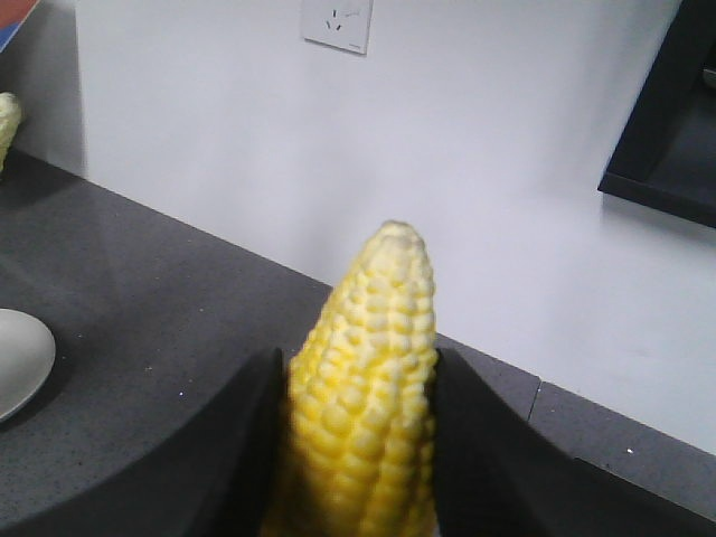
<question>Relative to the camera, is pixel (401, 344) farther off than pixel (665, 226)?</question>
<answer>No.</answer>
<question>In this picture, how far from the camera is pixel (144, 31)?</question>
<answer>Approximately 31.4 in.</answer>
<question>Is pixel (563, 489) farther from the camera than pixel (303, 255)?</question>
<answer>No.</answer>
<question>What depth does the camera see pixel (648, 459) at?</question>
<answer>Approximately 25.6 in.</answer>
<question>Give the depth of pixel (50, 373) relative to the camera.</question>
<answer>Approximately 26.2 in.</answer>
